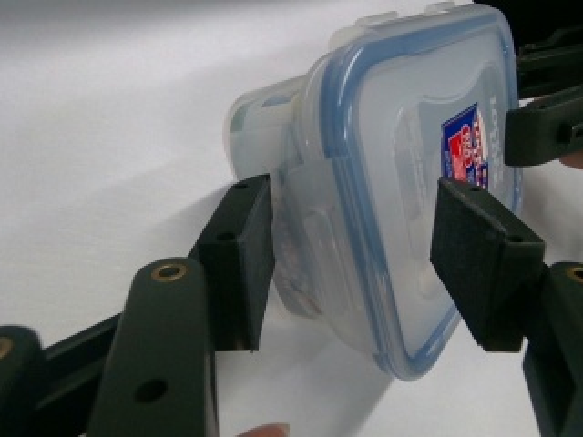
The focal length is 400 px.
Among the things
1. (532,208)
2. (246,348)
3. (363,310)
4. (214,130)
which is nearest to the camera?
(246,348)

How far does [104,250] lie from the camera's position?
0.405ft

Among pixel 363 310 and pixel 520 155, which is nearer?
pixel 363 310

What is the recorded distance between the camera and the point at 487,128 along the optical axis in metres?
0.155

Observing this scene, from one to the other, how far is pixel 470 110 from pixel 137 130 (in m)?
0.122

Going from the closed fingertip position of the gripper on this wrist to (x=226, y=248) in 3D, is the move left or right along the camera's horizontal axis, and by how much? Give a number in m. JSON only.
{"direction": "left", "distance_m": 0.033}

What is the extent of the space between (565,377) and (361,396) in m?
0.088

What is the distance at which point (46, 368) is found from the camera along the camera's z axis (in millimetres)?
64

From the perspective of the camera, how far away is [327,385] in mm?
137

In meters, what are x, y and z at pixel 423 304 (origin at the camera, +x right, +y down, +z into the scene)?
(0.044, 0.029, 0.127)

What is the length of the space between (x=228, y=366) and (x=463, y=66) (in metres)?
0.128

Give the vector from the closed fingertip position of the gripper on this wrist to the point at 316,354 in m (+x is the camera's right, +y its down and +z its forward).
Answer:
(-0.011, 0.046, 0.030)

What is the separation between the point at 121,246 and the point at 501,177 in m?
0.153

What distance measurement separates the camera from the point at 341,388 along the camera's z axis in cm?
13.9

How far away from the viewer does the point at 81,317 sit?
4.45 inches

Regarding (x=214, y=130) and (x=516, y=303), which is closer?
(x=516, y=303)

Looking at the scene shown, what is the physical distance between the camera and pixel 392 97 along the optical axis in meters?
0.102

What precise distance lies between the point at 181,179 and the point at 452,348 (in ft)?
0.446

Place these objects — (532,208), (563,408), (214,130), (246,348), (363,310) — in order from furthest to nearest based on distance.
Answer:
(532,208) → (214,130) → (363,310) → (246,348) → (563,408)

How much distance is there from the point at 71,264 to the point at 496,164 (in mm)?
161

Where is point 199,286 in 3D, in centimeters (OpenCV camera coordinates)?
(-1.6, 1.2, 7.1)

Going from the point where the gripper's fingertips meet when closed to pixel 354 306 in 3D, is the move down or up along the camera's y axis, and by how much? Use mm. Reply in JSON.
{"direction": "down", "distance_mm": 22}

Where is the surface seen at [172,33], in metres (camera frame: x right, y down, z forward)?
(-0.050, -0.079, 0.174)

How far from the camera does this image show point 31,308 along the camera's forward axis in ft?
0.358

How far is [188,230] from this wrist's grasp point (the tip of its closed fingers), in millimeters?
62

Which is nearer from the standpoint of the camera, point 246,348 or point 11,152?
point 246,348

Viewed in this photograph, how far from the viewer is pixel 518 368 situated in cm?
18.8
